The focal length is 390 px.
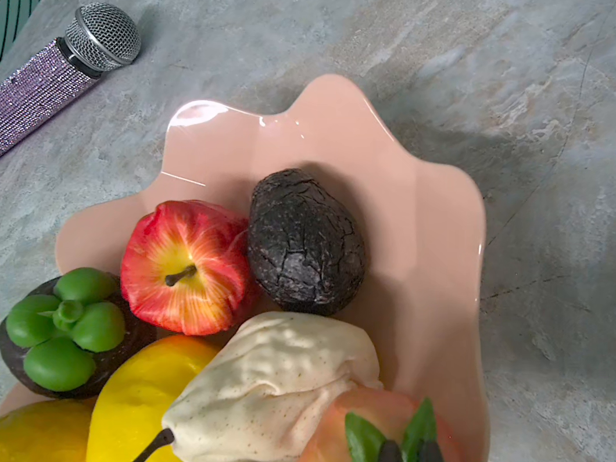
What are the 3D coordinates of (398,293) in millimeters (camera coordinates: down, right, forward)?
(31, 48, 201)

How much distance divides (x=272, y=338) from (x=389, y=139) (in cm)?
10.5

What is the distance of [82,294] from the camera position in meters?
0.215

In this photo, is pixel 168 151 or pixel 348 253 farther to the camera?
pixel 168 151

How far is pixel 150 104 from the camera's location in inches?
15.97

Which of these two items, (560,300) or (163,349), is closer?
(560,300)

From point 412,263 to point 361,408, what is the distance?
0.293 ft

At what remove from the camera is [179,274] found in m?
0.202

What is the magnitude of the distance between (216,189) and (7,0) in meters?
0.526

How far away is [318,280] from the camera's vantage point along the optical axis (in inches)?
7.42

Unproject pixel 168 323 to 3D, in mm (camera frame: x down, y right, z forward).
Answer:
(42, -63, 209)

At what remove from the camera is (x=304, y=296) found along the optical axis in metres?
0.193

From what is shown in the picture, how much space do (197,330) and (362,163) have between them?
0.375 ft

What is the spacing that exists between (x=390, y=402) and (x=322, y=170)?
144 mm

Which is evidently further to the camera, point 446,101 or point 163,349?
point 446,101

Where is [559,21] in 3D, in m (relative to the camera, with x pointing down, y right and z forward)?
(-0.132, 0.165, 0.230)

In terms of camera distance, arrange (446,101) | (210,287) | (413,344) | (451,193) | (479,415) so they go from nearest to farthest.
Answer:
(479,415), (451,193), (413,344), (210,287), (446,101)

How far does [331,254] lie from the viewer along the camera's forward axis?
0.620ft

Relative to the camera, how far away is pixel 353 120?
20.7cm

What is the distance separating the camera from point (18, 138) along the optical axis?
46.3 centimetres

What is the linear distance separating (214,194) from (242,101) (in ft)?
0.366

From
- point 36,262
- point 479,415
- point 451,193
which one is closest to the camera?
point 479,415

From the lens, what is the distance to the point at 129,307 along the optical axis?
8.82 inches
